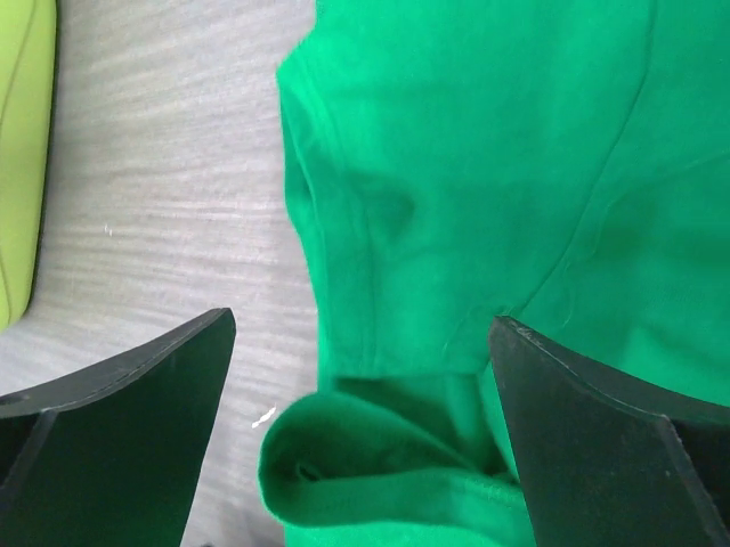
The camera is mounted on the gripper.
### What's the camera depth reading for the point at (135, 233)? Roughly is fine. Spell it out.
Thirty centimetres.

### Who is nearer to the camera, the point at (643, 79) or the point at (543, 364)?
The point at (543, 364).

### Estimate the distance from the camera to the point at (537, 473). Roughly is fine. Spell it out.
Eleven centimetres.

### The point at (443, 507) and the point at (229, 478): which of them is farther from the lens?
The point at (229, 478).

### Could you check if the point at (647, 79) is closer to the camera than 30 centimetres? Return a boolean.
True

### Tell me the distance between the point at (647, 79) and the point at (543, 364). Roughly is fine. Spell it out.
Ten centimetres.

